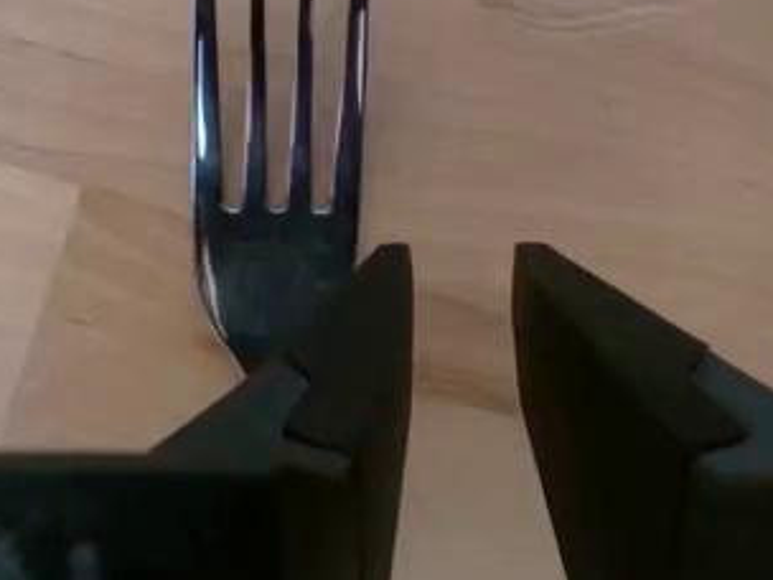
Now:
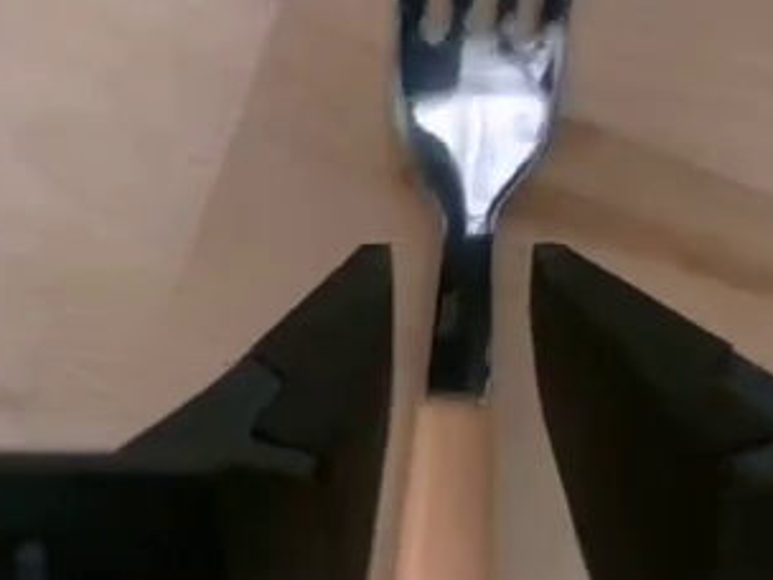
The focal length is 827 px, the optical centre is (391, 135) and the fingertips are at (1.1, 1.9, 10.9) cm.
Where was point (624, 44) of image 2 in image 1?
[414, 201]
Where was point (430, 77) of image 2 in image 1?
[232, 245]
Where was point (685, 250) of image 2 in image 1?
[483, 388]
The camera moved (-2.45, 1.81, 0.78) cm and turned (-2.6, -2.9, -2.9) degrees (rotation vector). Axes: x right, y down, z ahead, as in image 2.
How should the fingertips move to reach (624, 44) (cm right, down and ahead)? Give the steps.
In image 1: (414, 201)
Lens distortion: small
Without the rotation = (414, 201) rotated by (2.6, 2.9, 2.9) degrees = (453, 166)
Disparity in x = 453 - 624 = -171 px
Pixels from centre = 453 - 391 = 62 px
Depth = (focal length · move right - pixels from centre · move ahead) / disparity = (827 · (-2.45) - 62 · 0.78) / (-171) = (-2026.15 - 48.36) / (-171) = -2074.51 / (-171) = 12.1 cm
Right of the camera = (x - centre x) · depth / focal length = (624 - 391) · 12.1 / 827 = 3.4 cm
Down from the camera = (y - centre y) · depth / focal length = (44 - 135) · 12.1 / 827 = -1.3 cm
From the fingertips = (right, down, depth) - fingertips = (3.4, -1.3, 12.1) - (1.1, 1.9, 10.9) = (2.3, -3.2, 1.2) cm
Between the fingers? no
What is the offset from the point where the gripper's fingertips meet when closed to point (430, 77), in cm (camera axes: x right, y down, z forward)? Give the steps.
In image 1: (232, 245)
Lens distortion: small
Without the rotation = (232, 245) rotated by (2.6, 2.9, 2.9) degrees = (271, 199)
Disparity in x = 271 - 430 = -159 px
Pixels from centre = 271 - 391 = -120 px
Depth = (focal length · move right - pixels from centre · move ahead) / disparity = (827 · (-2.45) - (-120) · 0.78) / (-159) = (-2026.15 - (-93.6)) / (-159) = -1932.55 / (-159) = 12.2 cm
Right of the camera = (x - centre x) · depth / focal length = (430 - 391) · 12.2 / 827 = 0.6 cm
Down from the camera = (y - centre y) · depth / focal length = (77 - 135) · 12.2 / 827 = -0.9 cm
From the fingertips = (right, down, depth) - fingertips = (0.6, -0.9, 12.2) - (1.1, 1.9, 10.9) = (-0.5, -2.8, 1.3) cm
Between the fingers? no
